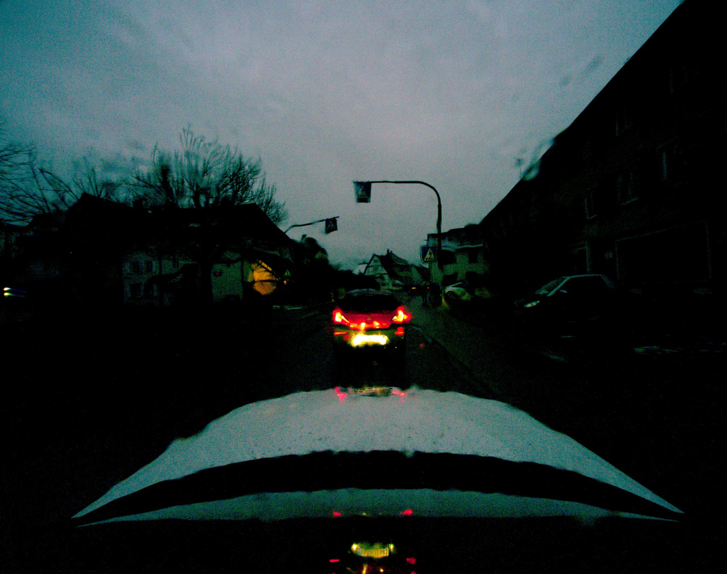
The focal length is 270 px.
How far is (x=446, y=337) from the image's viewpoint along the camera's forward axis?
24.7ft

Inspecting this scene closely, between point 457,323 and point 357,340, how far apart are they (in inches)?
220

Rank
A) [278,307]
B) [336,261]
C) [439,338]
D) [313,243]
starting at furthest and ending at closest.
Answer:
[313,243], [336,261], [278,307], [439,338]

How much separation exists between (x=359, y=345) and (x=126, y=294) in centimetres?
3092

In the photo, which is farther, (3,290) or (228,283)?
(3,290)

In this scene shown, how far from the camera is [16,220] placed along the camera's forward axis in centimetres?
1280

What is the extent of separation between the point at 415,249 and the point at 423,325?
12.7ft

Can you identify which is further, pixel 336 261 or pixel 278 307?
pixel 336 261

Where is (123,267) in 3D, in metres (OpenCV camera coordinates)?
(-23.51, -1.66, 26.09)

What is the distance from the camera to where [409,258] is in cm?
1257

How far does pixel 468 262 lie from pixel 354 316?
33.1 metres

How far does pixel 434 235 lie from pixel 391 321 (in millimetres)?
36807

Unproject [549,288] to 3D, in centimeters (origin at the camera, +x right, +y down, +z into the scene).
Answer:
(502, 9, 754)

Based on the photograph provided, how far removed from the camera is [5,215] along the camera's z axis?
36.1 ft

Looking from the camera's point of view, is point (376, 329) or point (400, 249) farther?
point (400, 249)

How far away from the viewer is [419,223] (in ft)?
40.3

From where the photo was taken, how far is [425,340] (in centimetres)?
741

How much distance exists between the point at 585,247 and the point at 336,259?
23.7 metres

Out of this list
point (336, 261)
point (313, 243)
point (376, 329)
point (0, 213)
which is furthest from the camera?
point (313, 243)

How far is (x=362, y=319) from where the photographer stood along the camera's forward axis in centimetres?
561

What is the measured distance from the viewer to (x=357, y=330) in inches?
219

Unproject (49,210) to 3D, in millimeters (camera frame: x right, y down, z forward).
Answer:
(-13935, -3232, 11876)

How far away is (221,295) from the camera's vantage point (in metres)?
24.3
